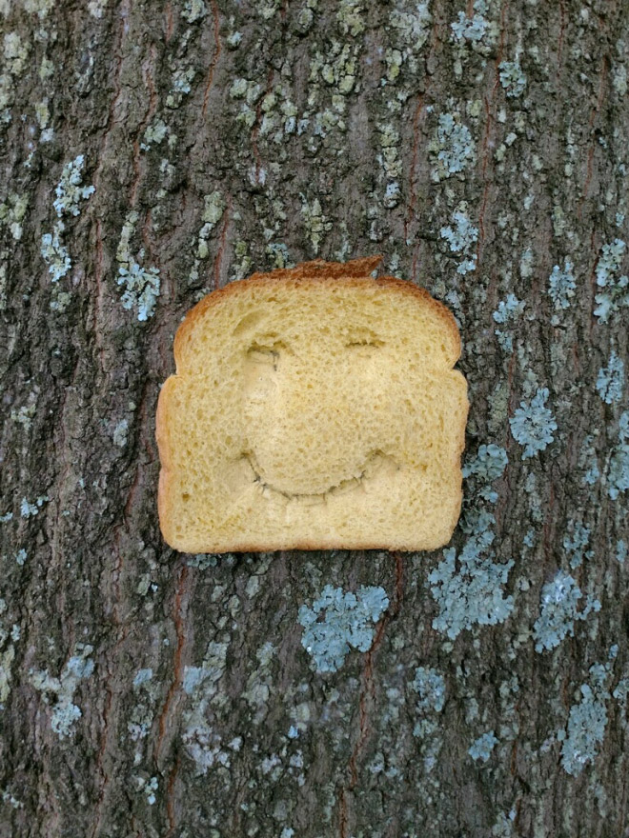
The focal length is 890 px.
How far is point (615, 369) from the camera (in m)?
0.355
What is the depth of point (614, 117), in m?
0.349
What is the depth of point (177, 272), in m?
0.334
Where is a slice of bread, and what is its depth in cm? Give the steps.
Location: (312, 416)
Endpoints: (160, 473), (457, 356)
Size in the image = √((457 − 160)² + (473 − 356)²) = 319 px
Real size ≈ 11.9 cm
Distance from the camera = focal length × real size / size in the image = 890 × 11.9 / 319 = 33.2 cm
